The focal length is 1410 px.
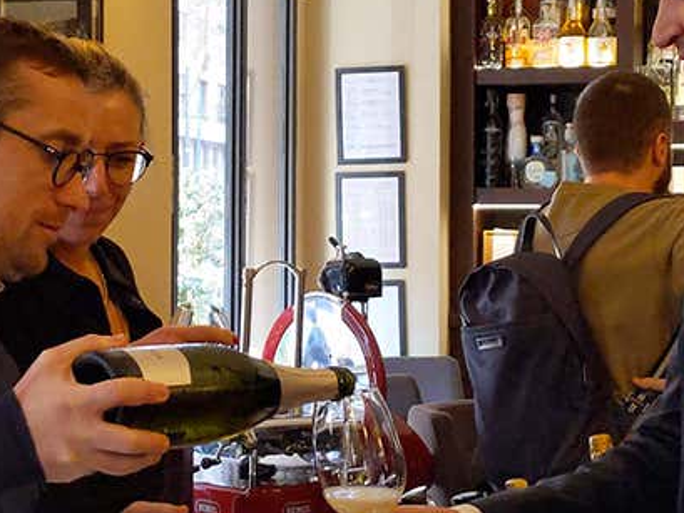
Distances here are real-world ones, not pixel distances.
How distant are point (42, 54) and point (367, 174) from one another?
3.95m

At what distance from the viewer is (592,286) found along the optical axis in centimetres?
297

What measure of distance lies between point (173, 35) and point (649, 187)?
1600mm

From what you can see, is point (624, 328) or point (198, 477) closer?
point (198, 477)

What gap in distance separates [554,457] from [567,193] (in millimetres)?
569

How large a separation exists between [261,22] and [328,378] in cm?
394

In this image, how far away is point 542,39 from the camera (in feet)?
18.0

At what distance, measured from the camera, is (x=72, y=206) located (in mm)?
1518

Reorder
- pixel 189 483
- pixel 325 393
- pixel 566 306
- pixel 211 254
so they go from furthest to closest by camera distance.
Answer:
1. pixel 211 254
2. pixel 566 306
3. pixel 189 483
4. pixel 325 393

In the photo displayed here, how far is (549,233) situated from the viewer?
3.06 m

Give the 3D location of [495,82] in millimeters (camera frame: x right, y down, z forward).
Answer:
(598, -677, 5500)

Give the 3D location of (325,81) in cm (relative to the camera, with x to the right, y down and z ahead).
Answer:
(-7, -68, 550)

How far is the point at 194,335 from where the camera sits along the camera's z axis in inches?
60.8

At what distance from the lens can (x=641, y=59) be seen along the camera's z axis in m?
5.40

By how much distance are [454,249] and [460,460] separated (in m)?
1.87

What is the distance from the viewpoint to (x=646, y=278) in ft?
9.64

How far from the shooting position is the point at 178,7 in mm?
4242

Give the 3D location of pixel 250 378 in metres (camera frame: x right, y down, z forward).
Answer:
(-0.09, 0.11, 1.33)

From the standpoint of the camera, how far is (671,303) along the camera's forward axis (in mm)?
2939

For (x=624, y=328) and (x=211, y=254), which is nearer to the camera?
(x=624, y=328)

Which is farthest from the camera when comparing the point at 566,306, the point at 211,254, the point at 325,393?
the point at 211,254

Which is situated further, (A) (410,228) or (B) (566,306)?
(A) (410,228)

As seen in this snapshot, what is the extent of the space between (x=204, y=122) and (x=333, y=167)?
3.22ft
